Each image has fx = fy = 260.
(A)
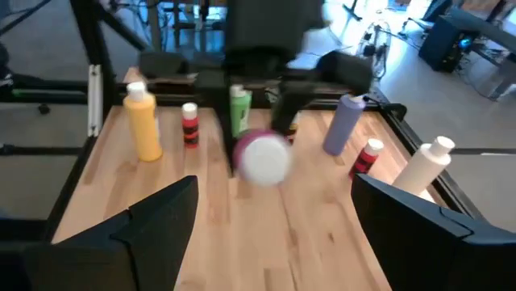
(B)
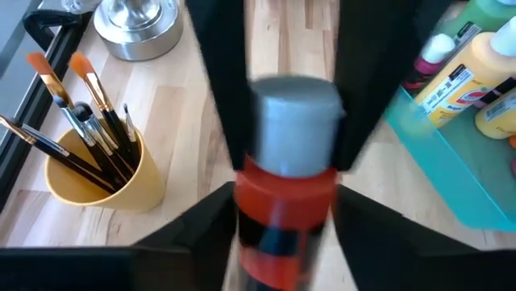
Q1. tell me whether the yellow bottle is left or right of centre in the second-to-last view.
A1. left

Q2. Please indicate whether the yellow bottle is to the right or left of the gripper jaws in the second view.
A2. right

